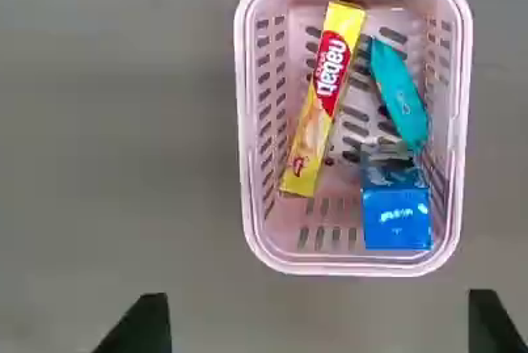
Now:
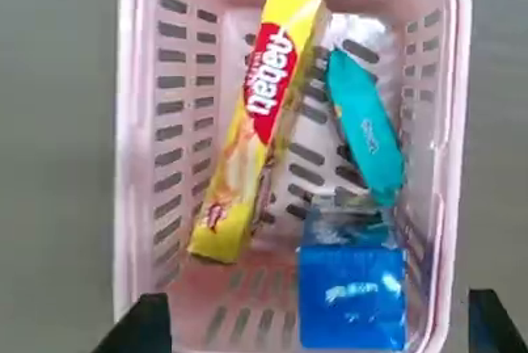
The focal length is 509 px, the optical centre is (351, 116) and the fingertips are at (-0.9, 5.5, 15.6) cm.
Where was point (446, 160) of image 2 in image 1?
[456, 127]
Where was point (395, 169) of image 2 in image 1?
[421, 126]
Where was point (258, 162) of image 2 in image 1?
[326, 128]
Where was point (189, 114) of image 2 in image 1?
[273, 95]
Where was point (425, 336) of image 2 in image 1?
[444, 239]
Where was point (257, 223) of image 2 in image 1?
[323, 167]
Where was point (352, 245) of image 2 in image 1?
[395, 186]
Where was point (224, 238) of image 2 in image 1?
[305, 180]
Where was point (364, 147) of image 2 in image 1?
[399, 111]
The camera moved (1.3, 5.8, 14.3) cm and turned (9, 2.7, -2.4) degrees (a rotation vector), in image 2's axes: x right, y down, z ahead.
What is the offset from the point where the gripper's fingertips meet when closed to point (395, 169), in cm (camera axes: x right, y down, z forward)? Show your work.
Same point in image 1: (421, 126)
Lens distortion: small
With the camera's turn undone = (421, 126) rotated by (-9, -2.7, 2.4) degrees = (395, 209)
Disparity in y = 209 - 169 = 40 px
Pixels from centre = 209 - 116 = 93 px
Depth = (focal length * move down - pixels from centre * move ahead) / disparity = (509 * 5.8 - 93 * 14.3) / 40 = (2952.2 - 1329.9) / 40 = 1622.3 / 40 = 40.6 cm
Right of the camera = (x - centre x) * depth / focal length = (395 - 351) * 40.6 / 509 = 3.5 cm
Down from the camera = (y - centre y) * depth / focal length = (169 - 116) * 40.6 / 509 = 4.2 cm
From the fingertips = (right, down, depth) - fingertips = (3.5, 4.2, 40.6) - (-0.9, 5.5, 15.6) = (4.4, -1.3, 25.0) cm
Would the fingertips close on that exact spot? no
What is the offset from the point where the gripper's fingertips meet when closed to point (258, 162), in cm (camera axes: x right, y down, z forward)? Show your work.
Same point in image 1: (326, 128)
Lens distortion: small
With the camera's turn undone = (326, 128) rotated by (-9, -2.7, 2.4) degrees = (299, 208)
Disparity in y = 208 - 162 = 46 px
Pixels from centre = 208 - 116 = 92 px
Depth = (focal length * move down - pixels from centre * move ahead) / disparity = (509 * 5.8 - 92 * 14.3) / 46 = (2952.2 - 1315.6) / 46 = 1636.6 / 46 = 35.6 cm
Right of the camera = (x - centre x) * depth / focal length = (258 - 351) * 35.6 / 509 = -6.5 cm
Down from the camera = (y - centre y) * depth / focal length = (162 - 116) * 35.6 / 509 = 3.2 cm
From the fingertips = (right, down, depth) - fingertips = (-6.5, 3.2, 35.6) - (-0.9, 5.5, 15.6) = (-5.6, -2.3, 20.0) cm
Would the fingertips close on that exact spot? no
